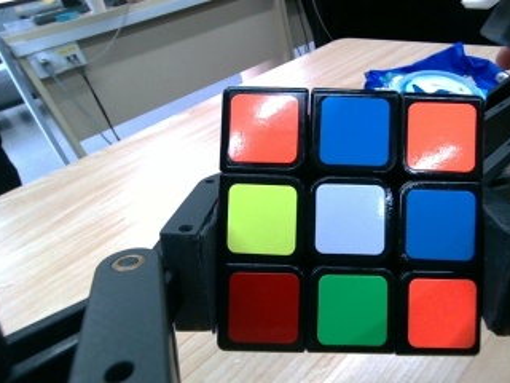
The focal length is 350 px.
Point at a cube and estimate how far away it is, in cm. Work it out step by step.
Pixel: (351, 221)
Opposite edges: (217, 217), (480, 223)
Size in the image = sqrt((480 - 217)**2 + (223 - 217)**2) = 263 px
Real size ~ 6.1 cm
Distance = focal length * real size / size in the image = 350 * 6.1 / 263 = 8.1 cm
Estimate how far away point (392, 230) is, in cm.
8.0
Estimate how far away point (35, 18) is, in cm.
133.3
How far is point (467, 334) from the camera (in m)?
0.076
